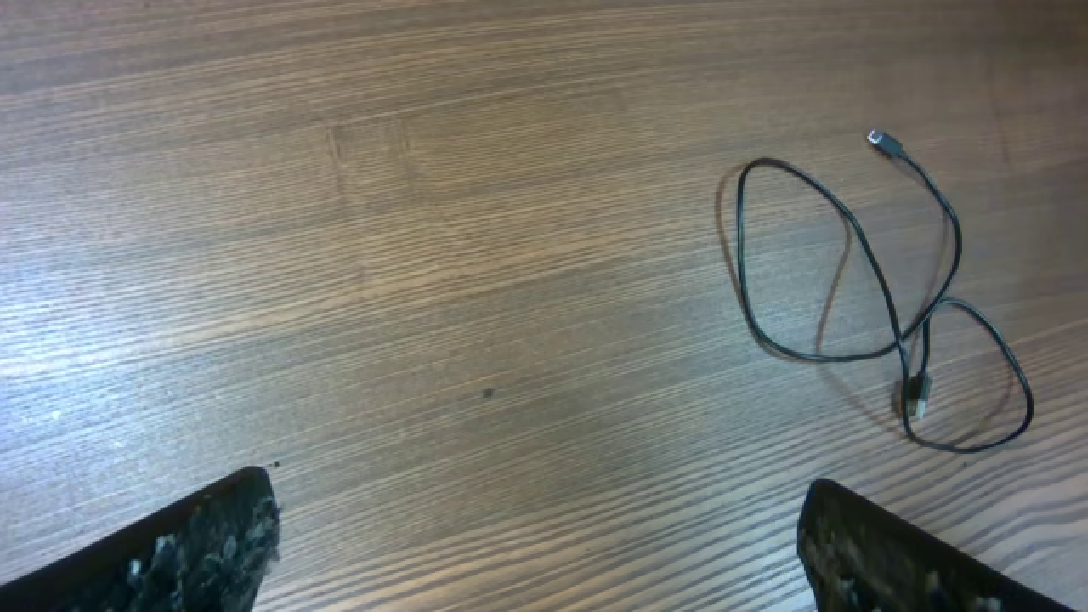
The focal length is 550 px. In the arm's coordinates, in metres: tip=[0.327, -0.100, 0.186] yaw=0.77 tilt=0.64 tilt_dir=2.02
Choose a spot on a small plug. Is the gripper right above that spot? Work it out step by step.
Small plug: at (920, 381)
Going straight down, the gripper lands at: (452, 423)
Offset right in the picture ≈ 0.309 m
Offset up in the picture ≈ 0.026 m
Picture right, in the arm's axes = (cos(yaw), sin(yaw)) = (cos(0.77), sin(0.77)) = (0.718, 0.696)
Picture up, in the arm's axes = (-sin(yaw), cos(yaw)) = (-0.696, 0.718)
Move = offset right × picture right + offset up × picture up = 0.309 × (0.718, 0.696) + 0.026 × (-0.696, 0.718) = (0.204, 0.234) m
Target = tip + move = (0.327, -0.100) + (0.204, 0.234) = (0.531, 0.134) m
Length of the move = √(0.204² + 0.234²) = 0.310 m
Lined up (within 0.02 m)? 0.310 ≥ 0.02, so no
